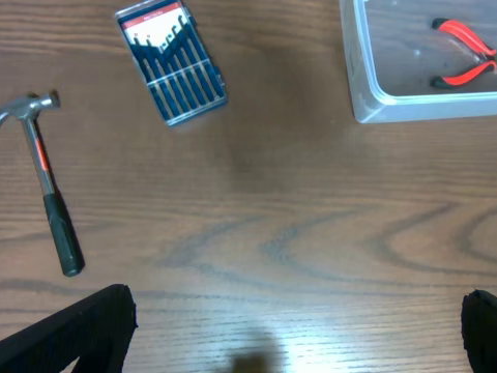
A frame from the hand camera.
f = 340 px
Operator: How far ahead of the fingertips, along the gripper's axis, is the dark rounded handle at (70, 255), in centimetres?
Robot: 18.6 cm.
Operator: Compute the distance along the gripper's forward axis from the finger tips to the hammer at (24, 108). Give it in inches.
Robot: 10.3 in.
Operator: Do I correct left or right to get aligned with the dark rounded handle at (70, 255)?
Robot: Left.
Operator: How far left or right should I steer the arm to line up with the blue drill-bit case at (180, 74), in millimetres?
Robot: Left by 123 mm.
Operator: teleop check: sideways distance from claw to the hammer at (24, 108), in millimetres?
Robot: Left by 275 mm.
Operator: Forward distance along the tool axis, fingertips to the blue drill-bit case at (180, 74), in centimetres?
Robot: 29.3 cm.
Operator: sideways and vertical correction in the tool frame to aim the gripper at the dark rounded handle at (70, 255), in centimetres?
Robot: Left by 21.8 cm; down by 12.7 cm.
